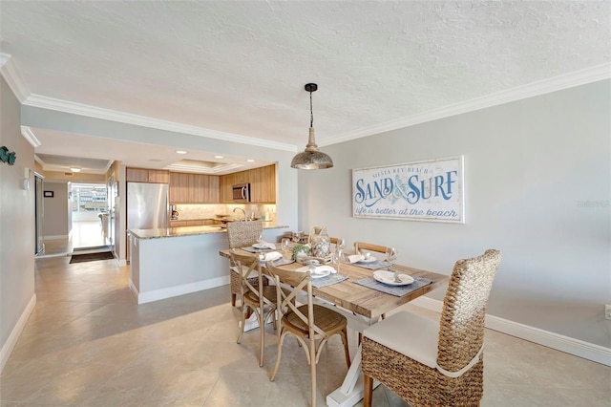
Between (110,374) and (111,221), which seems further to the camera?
(111,221)

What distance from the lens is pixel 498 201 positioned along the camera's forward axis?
2705 millimetres

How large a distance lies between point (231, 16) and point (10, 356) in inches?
129

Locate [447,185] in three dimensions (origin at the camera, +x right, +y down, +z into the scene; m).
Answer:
(1.68, -0.21, 3.04)

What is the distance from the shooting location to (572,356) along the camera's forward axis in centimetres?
228

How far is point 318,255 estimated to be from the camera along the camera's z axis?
2.50m

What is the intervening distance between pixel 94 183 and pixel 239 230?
27.3ft

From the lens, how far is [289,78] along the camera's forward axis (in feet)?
7.60

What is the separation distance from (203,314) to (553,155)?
4.03 metres

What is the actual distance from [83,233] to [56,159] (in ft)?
19.3

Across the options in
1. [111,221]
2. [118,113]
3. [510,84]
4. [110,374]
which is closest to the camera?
[110,374]

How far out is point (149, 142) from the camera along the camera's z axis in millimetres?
3406

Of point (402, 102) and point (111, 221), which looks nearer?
point (402, 102)

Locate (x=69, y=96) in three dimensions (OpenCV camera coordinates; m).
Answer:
(-2.46, -1.11, 2.68)

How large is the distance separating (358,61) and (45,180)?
1033cm

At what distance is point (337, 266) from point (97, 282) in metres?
4.32

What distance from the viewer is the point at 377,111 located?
125 inches

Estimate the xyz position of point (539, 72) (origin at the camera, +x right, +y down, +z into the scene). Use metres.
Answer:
(2.05, -1.15, 2.25)

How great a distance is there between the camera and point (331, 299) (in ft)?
5.51

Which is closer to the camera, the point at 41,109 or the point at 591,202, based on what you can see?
the point at 591,202

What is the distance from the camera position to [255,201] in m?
5.70

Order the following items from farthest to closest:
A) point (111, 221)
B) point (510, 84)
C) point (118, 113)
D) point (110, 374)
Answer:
point (111, 221)
point (118, 113)
point (510, 84)
point (110, 374)

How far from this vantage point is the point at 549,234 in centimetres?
242
